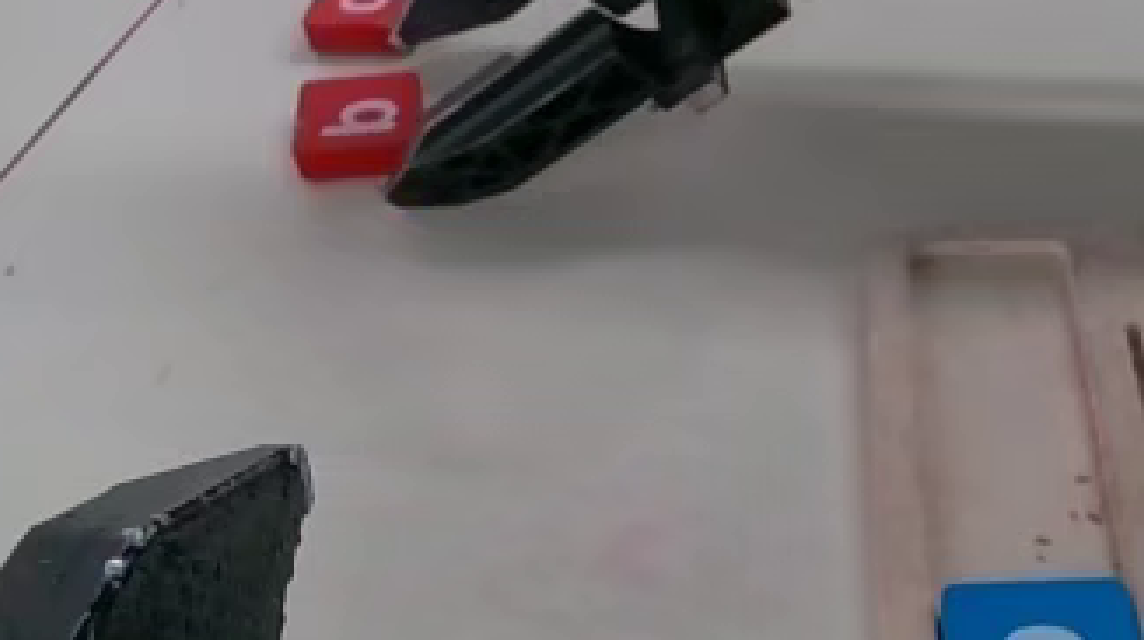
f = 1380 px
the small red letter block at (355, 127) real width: 2.9 cm
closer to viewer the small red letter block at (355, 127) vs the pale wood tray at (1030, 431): the pale wood tray
